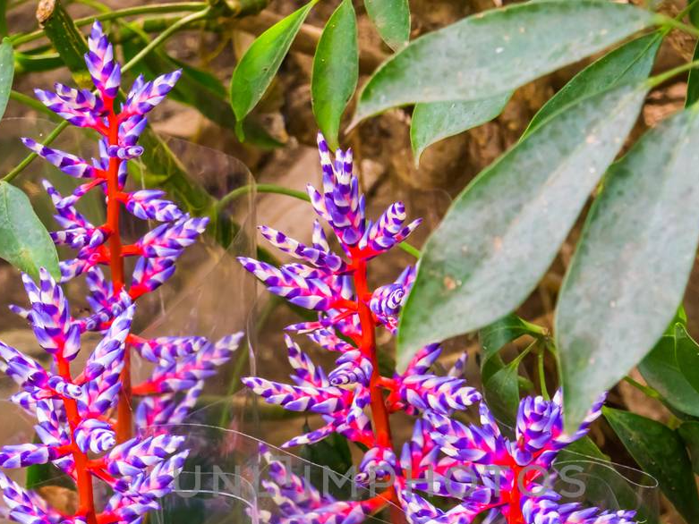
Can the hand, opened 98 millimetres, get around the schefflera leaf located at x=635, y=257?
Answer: Yes
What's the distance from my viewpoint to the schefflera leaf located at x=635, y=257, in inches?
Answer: 25.7 inches
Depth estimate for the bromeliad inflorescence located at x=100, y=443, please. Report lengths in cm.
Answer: 81.6 centimetres
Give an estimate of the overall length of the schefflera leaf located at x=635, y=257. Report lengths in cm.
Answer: 11.4 centimetres
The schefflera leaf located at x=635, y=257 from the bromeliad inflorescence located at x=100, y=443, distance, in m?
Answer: 0.279 metres
